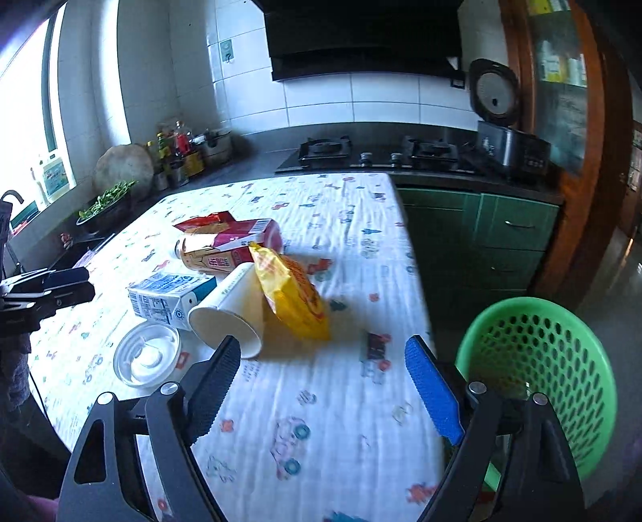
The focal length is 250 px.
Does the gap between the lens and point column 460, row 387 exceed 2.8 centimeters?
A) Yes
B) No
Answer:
A
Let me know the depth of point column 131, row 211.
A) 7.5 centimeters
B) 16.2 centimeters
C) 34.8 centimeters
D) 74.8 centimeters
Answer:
D
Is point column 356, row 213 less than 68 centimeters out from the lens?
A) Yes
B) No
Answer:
A
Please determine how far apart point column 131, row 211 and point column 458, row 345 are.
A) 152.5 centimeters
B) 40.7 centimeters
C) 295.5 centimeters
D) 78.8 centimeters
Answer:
A
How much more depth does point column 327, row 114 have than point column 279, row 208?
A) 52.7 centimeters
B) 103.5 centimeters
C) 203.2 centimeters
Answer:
A
